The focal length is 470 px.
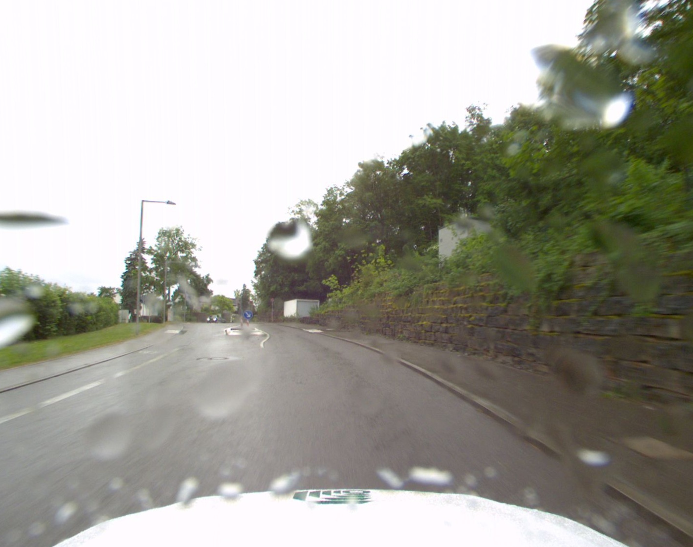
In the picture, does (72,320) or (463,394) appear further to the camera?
(72,320)

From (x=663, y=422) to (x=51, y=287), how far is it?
3080 cm

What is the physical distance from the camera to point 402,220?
171ft

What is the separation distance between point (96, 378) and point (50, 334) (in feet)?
62.9

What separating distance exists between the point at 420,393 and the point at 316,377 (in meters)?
3.25

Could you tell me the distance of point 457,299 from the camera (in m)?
18.1

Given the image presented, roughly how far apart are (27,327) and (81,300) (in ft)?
31.3

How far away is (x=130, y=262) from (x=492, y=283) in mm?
68428

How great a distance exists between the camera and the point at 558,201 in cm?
1444

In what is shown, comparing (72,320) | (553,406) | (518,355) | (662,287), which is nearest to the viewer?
(553,406)

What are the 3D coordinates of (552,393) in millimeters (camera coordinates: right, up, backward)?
(3523, -2060, -8195)

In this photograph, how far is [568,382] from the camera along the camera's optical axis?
939 cm

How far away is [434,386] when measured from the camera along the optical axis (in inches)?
381

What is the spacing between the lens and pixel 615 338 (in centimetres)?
828

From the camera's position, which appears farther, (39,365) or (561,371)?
(39,365)

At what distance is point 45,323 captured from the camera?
2512 centimetres

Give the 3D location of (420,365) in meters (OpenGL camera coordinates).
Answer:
(1.95, -2.46, -12.62)

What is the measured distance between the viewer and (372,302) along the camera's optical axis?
104ft

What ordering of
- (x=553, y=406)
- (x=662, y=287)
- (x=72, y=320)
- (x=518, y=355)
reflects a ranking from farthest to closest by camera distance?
1. (x=72, y=320)
2. (x=518, y=355)
3. (x=662, y=287)
4. (x=553, y=406)

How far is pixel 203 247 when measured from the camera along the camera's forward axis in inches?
2886

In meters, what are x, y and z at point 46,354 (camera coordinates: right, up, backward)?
(-10.11, -2.71, -15.30)

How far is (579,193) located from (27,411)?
14031 millimetres

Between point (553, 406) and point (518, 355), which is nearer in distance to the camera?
point (553, 406)
